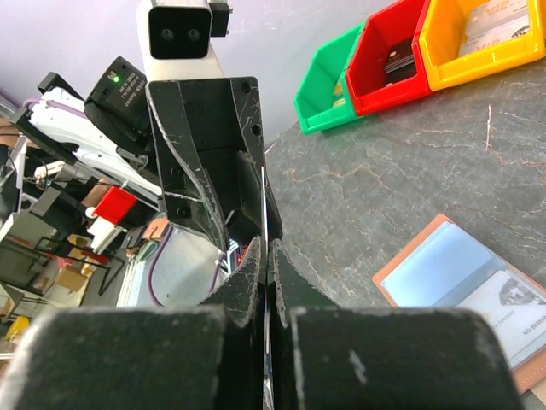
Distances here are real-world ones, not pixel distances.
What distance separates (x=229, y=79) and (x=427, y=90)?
32.0 cm

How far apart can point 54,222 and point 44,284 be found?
408.4 centimetres

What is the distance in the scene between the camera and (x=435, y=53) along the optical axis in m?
0.427

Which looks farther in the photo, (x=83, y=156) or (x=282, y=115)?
(x=282, y=115)

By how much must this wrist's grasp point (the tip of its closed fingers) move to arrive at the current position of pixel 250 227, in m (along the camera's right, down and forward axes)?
(-0.012, -0.003, 0.077)

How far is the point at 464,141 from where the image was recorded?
1.282 ft

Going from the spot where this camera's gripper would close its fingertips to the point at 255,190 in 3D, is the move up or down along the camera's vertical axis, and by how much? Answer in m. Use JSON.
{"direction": "up", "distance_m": 0.027}

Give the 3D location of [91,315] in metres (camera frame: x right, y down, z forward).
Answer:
(-0.018, 0.011, 0.034)

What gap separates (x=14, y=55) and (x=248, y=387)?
2.834 ft

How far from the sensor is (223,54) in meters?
0.708

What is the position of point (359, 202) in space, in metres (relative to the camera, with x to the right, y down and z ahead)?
(0.122, -0.005, 0.462)

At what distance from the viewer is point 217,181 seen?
0.731 feet

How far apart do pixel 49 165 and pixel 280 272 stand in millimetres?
803

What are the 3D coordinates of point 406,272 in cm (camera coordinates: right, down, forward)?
(13.9, 6.8, 34.4)

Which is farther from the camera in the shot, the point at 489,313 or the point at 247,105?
the point at 489,313

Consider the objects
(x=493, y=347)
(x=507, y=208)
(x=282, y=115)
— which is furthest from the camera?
(x=282, y=115)

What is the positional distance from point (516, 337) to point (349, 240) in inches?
8.40

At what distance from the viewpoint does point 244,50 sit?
2.324 feet

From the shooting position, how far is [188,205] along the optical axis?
0.800ft

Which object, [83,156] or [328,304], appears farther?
[83,156]

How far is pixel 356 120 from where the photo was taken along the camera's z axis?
0.575 meters

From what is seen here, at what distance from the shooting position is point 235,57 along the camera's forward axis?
71.5cm

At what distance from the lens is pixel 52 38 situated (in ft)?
2.157

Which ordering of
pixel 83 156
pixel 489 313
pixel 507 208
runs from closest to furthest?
1. pixel 489 313
2. pixel 507 208
3. pixel 83 156

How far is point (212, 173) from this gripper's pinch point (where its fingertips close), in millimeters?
90

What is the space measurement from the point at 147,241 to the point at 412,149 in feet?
2.566

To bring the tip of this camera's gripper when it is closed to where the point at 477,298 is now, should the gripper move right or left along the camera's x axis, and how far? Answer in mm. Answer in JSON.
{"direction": "right", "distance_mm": 178}
